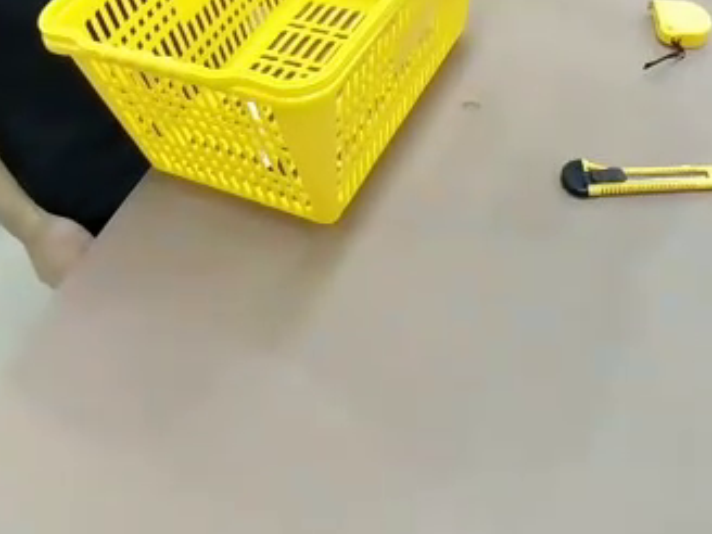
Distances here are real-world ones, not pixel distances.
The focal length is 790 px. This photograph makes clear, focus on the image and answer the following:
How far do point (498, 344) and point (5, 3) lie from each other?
1.785 feet

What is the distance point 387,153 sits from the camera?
68.6 centimetres

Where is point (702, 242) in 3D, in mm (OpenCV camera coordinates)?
(281, -24, 599)

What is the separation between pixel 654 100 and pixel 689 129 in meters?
0.045

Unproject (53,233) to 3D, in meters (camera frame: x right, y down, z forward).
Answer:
(-0.343, -0.042, 0.846)

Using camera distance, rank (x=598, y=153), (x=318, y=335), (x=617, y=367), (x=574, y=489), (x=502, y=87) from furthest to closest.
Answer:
1. (x=502, y=87)
2. (x=598, y=153)
3. (x=318, y=335)
4. (x=617, y=367)
5. (x=574, y=489)

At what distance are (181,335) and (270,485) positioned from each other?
14.5 centimetres

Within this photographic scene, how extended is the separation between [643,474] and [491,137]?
326mm

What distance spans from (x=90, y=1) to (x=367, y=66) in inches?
9.31

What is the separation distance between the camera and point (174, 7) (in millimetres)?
663

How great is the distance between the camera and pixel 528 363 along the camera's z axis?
1.826ft

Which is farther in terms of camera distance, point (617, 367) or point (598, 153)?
point (598, 153)

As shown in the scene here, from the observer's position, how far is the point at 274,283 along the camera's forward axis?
62.1 cm

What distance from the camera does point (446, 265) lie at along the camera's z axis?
61.2 centimetres

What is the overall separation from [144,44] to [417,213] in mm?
276

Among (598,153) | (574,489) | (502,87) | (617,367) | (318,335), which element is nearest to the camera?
(574,489)

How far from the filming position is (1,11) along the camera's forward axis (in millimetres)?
671

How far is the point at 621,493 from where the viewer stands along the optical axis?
49.2 centimetres

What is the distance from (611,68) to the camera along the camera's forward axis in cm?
72.3

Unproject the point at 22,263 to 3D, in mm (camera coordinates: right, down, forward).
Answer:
(-820, -20, 1818)

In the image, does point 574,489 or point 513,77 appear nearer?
point 574,489

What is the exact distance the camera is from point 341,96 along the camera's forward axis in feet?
1.707
